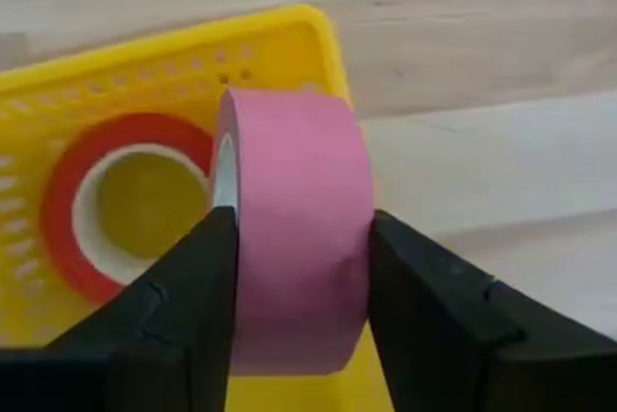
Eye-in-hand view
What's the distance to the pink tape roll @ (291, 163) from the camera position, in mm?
The pink tape roll @ (291, 163) appears at a camera distance of 101 millimetres.
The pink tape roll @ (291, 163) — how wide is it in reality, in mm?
To grasp the pink tape roll @ (291, 163), the gripper must open about 22 millimetres.
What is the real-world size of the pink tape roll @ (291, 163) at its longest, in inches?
The estimated length of the pink tape roll @ (291, 163) is 2.1 inches.
